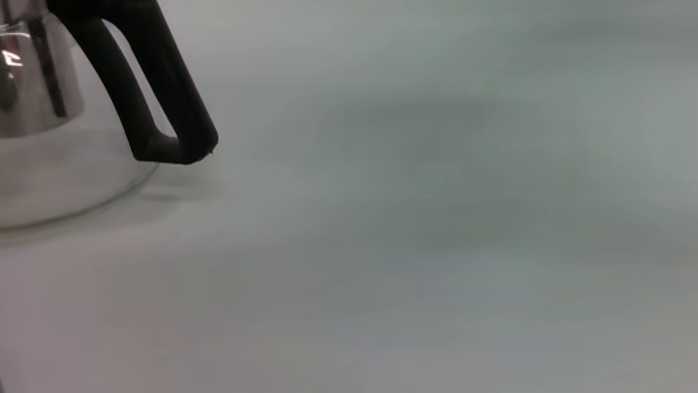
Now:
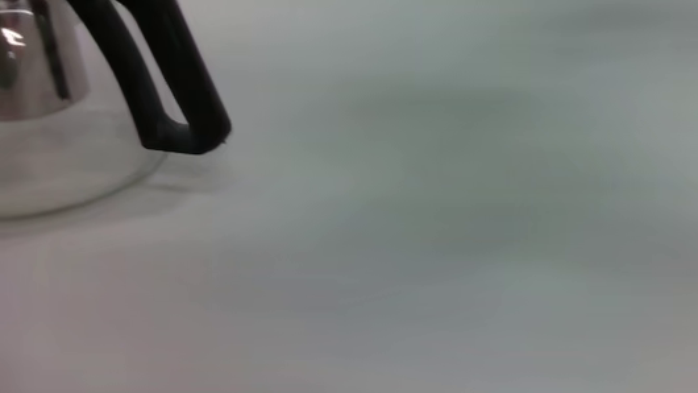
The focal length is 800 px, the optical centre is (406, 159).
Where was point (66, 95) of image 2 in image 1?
[62, 113]
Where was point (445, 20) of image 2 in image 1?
[425, 37]
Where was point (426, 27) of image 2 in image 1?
[406, 44]
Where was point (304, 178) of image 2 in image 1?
[288, 186]
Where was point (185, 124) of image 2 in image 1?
[174, 137]
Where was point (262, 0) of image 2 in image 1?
[251, 22]
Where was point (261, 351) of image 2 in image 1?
[244, 342]
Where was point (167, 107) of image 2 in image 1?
[158, 121]
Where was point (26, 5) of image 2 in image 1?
[24, 28]
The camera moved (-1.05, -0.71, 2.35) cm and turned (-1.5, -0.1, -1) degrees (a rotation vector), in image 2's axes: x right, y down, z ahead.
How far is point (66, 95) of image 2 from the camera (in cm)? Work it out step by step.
Match in image 1: (62, 113)
Lens distortion: small
Without the rotation = (62, 113) rotated by (1.5, 0.1, 1) degrees = (64, 86)
Disparity in y = 86 - 95 = -9 px, too small to triangulate
Depth by eye ≈ 37.0 cm
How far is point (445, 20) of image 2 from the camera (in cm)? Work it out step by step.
Match in image 1: (425, 37)
Lens distortion: small
Without the rotation = (425, 37) rotated by (1.5, 0.1, 1) degrees = (429, 16)
Disparity in x = 429 - 445 = -16 px
Pixels from centre = 429 - 406 = 23 px
Depth = (focal length · move right - pixels from centre · move ahead) / disparity = (800 · (-1.05) - 23 · 2.35) / (-16) = (-840 - 54.05) / (-16) = -894.05 / (-16) = 55.9 cm
